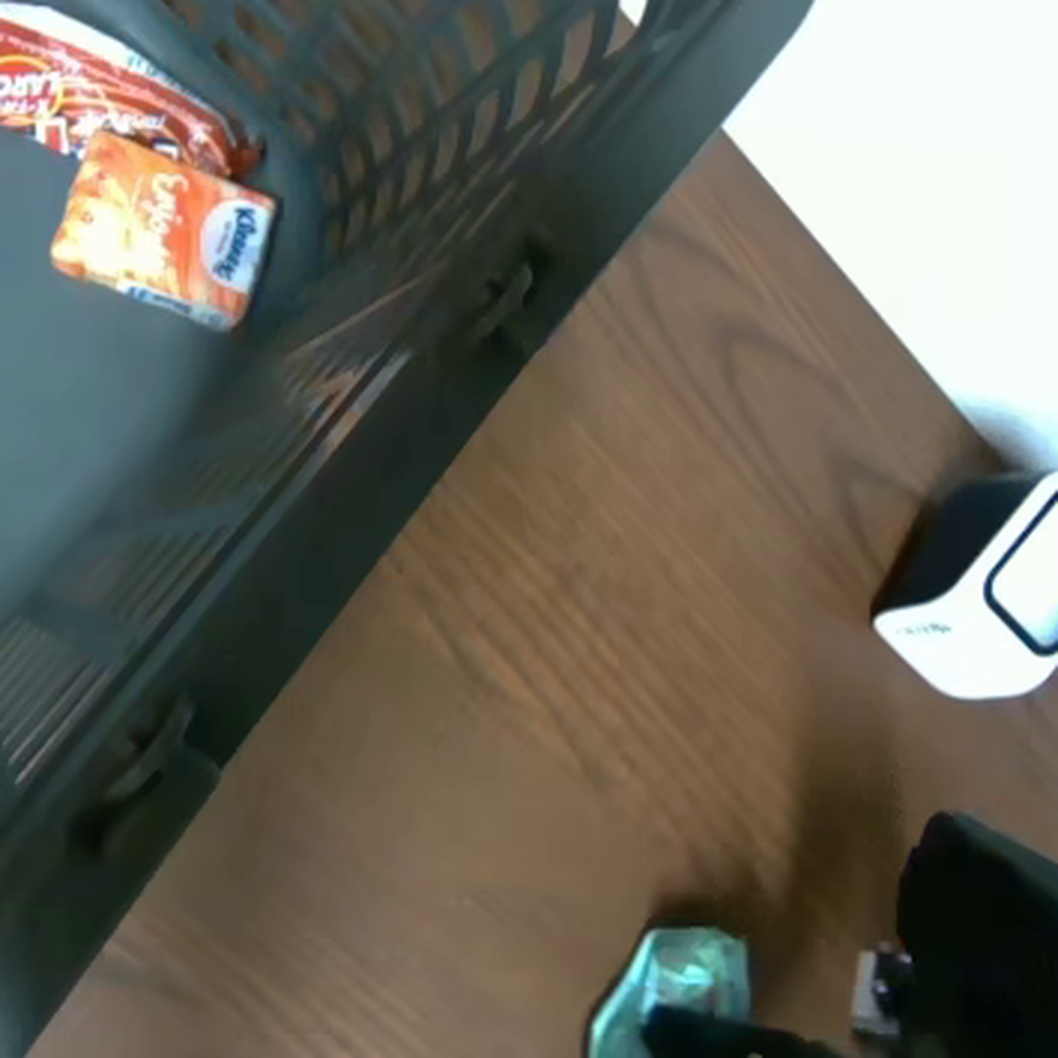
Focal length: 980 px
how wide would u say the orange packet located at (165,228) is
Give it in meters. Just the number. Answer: 0.075
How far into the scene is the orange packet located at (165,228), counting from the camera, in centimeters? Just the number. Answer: 36.6
